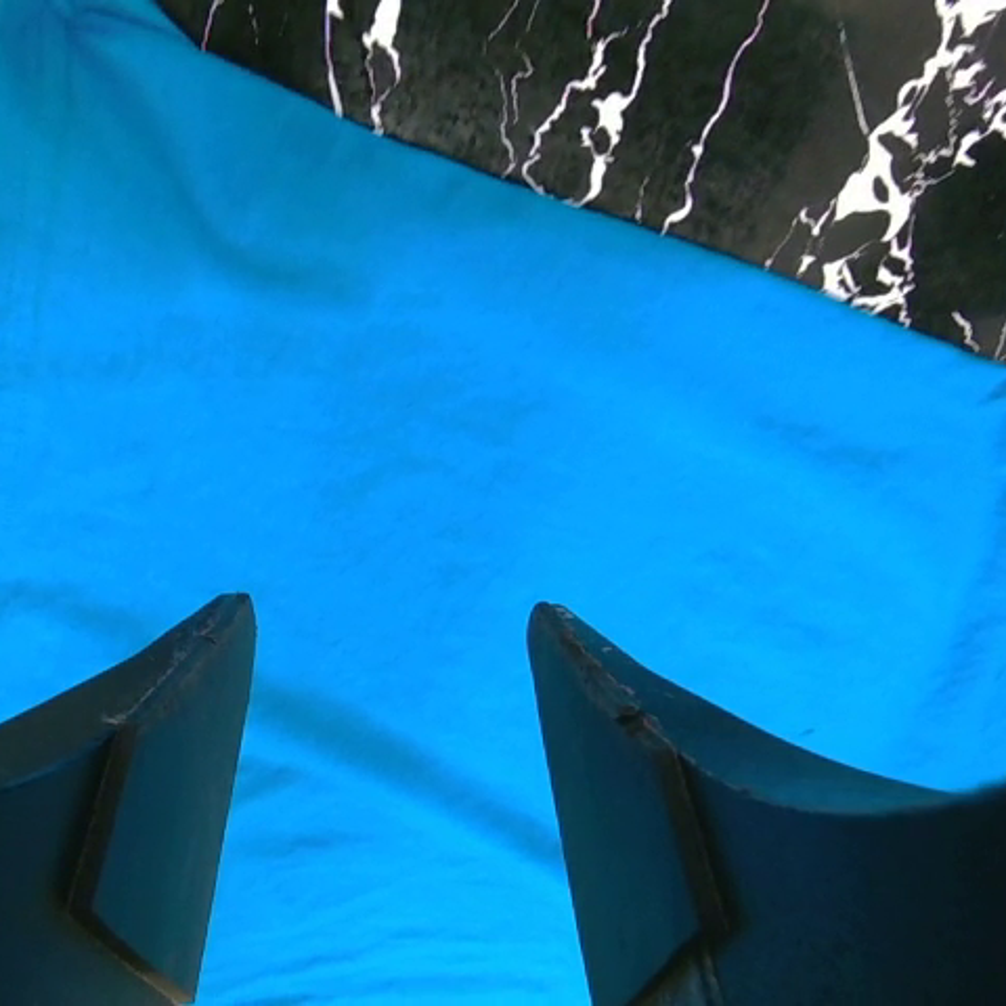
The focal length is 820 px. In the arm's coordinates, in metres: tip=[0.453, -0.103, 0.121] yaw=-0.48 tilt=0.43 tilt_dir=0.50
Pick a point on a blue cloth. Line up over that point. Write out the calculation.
Blue cloth: pixel (286, 357)
Going straight down, the gripper lands at: (308, 404)
Gap right in the picture ≈ -0.006 m
Gap up in the picture ≈ 0.015 m
Picture right, in the arm's axes = (cos(yaw), sin(yaw)) = (cos(-0.48), sin(-0.48)) = (0.887, -0.462)
Picture up, in the arm's axes = (-sin(yaw), cos(yaw)) = (0.462, 0.887)
Move = gap right × picture right + gap up × picture up = -0.006 × (0.887, -0.462) + 0.015 × (0.462, 0.887) = (0.002, 0.016) m
Goal = tip + move = (0.453, -0.103) + (0.002, 0.016) = (0.455, -0.087) m
Length of the move = √(0.002² + 0.016²) = 0.016 m
Lined up before the move (within 0.02 m)? 0.016 < 0.02, so yes
